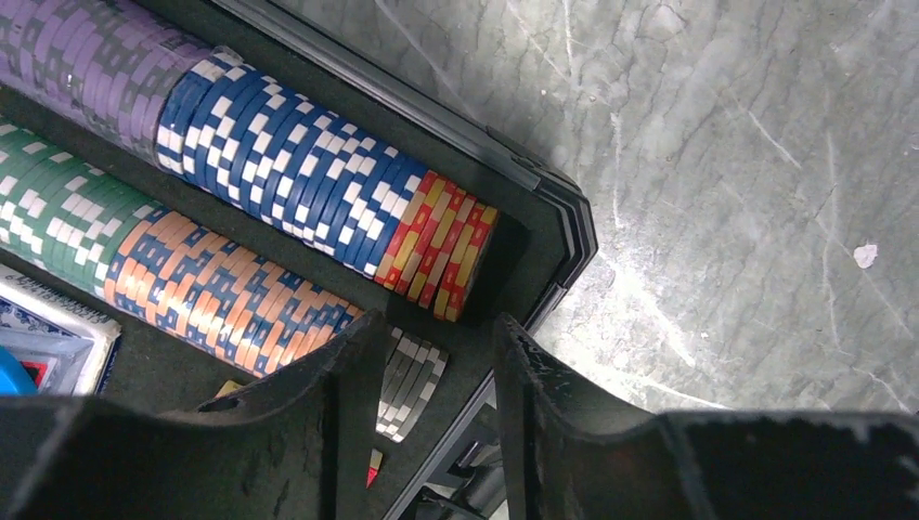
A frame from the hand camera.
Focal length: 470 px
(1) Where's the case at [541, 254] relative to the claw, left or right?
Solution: Right.
